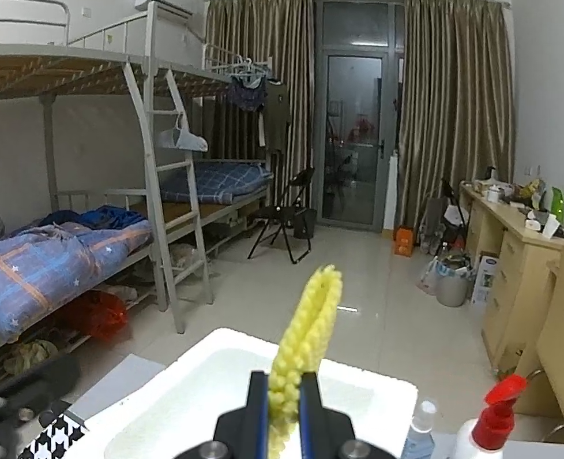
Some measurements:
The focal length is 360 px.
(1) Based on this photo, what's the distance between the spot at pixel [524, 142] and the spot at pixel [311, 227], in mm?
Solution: 2249 mm
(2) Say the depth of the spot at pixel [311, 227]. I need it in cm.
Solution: 340.0 cm
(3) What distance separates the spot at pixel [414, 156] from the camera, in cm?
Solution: 330.1 cm
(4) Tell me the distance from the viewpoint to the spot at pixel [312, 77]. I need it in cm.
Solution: 346.9 cm
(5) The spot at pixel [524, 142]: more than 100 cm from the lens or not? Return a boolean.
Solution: true
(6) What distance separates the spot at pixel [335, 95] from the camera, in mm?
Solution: 3614 mm
